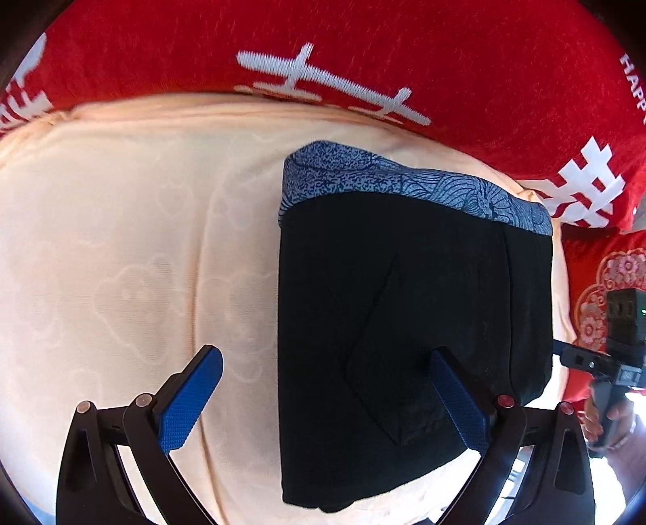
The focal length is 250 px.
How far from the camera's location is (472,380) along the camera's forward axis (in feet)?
0.26

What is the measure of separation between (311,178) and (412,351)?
0.347 feet

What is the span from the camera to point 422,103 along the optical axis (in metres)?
0.15

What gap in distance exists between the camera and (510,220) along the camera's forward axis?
6.46 inches

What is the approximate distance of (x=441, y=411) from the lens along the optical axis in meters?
0.11

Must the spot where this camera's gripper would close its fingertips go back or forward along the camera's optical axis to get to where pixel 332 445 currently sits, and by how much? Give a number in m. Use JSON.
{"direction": "back", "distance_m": 0.030}

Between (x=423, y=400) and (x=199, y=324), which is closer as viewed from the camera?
(x=423, y=400)

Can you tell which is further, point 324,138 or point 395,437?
point 324,138

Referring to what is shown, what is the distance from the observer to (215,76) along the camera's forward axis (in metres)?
0.12

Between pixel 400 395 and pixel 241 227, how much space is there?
0.487ft

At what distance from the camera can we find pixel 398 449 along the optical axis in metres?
0.10

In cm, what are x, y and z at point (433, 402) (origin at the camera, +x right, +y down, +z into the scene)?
(5.9, 7.0, 11.4)

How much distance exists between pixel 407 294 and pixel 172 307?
0.15 m

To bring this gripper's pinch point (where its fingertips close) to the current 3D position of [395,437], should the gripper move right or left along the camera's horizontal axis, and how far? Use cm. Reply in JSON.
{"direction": "right", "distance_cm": 3.7}

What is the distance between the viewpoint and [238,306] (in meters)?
0.17

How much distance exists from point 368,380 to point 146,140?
22.8cm

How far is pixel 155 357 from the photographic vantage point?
141 millimetres

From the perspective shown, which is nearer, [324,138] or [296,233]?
[296,233]

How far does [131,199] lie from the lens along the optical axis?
0.14 metres

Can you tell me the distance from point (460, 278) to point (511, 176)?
239 mm

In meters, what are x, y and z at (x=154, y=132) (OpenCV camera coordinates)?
(-0.136, -0.113, 0.145)

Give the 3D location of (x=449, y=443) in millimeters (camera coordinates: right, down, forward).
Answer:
(78, 105, 114)

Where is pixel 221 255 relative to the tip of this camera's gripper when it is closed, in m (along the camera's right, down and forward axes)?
(-0.071, -0.047, 0.036)

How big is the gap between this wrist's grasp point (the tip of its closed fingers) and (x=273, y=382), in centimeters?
7.1

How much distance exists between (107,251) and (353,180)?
17.6 cm
